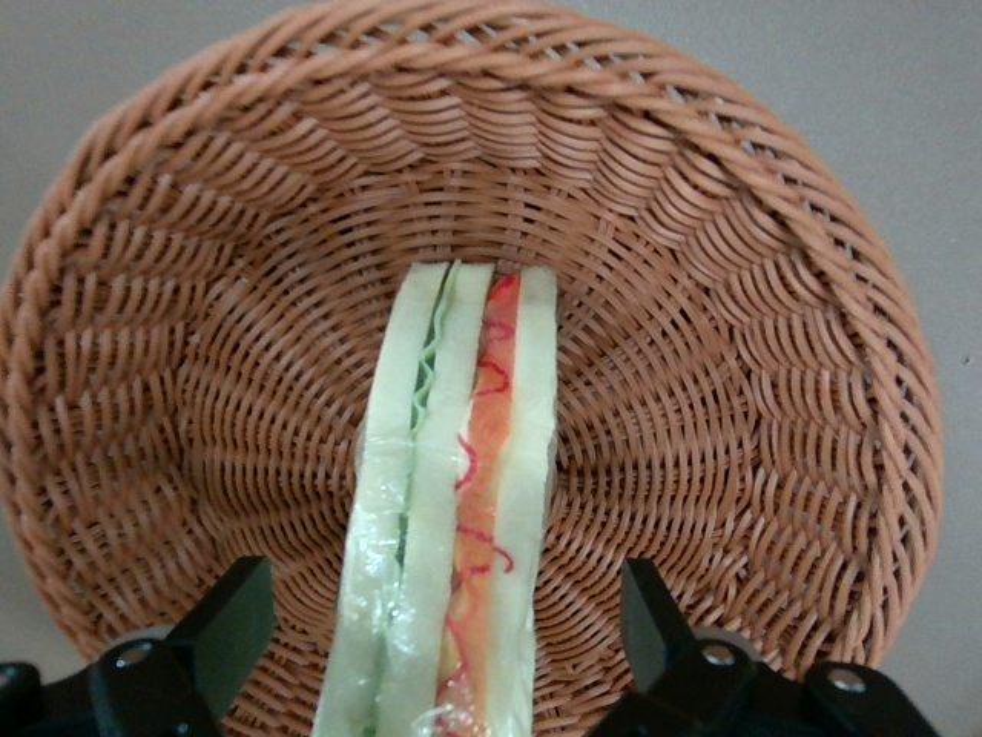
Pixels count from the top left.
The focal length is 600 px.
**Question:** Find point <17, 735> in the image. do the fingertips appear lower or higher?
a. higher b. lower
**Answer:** a

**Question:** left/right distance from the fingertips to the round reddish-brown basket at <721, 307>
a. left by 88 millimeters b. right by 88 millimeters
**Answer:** b

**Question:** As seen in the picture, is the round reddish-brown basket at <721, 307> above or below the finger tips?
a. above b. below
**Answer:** a

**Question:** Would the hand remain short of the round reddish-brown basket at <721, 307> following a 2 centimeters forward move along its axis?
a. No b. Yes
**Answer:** b

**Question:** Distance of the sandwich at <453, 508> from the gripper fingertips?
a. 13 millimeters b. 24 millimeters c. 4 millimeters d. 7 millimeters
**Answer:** b

